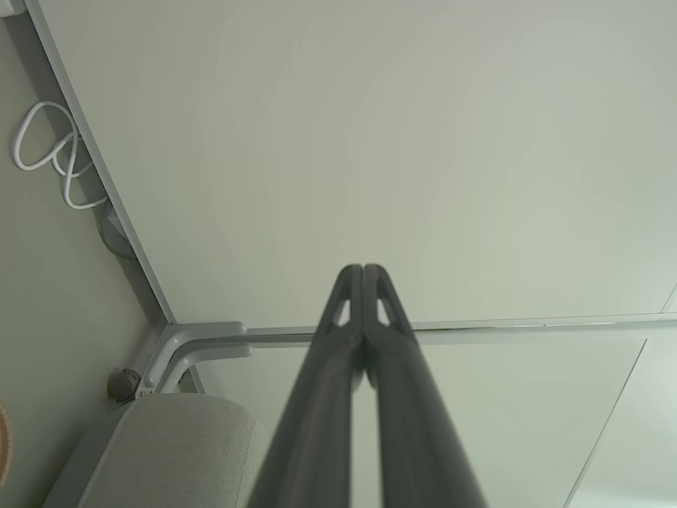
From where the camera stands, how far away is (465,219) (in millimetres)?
746

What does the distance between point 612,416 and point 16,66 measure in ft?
5.240

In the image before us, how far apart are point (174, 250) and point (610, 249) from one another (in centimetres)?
91.9

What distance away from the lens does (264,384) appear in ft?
3.574

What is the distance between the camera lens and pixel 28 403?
64.0cm

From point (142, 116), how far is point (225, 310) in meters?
0.454

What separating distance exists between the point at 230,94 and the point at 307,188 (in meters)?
0.203

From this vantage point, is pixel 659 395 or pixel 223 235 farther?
pixel 659 395

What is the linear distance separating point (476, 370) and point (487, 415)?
0.205 metres

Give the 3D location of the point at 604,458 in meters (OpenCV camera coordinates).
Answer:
(0.885, 0.684, 1.186)

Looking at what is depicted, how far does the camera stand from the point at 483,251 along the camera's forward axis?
0.786 m

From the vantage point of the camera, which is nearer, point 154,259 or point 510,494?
point 154,259

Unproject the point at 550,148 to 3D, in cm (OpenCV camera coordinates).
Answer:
(38.0, -19.0, 65.0)

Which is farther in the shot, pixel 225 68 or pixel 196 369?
pixel 196 369

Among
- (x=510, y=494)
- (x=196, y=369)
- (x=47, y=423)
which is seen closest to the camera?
(x=47, y=423)

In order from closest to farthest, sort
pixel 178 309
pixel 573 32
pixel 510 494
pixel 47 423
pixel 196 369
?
pixel 573 32 → pixel 47 423 → pixel 178 309 → pixel 196 369 → pixel 510 494

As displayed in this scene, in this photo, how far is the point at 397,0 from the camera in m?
0.544

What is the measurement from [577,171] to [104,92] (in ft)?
2.743

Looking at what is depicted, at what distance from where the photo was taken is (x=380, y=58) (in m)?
0.590

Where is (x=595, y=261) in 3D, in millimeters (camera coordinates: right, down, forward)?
(556, 15, 779)

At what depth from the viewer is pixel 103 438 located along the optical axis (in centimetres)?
65.8

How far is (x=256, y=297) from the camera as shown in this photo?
0.897m

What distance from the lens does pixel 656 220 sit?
713mm
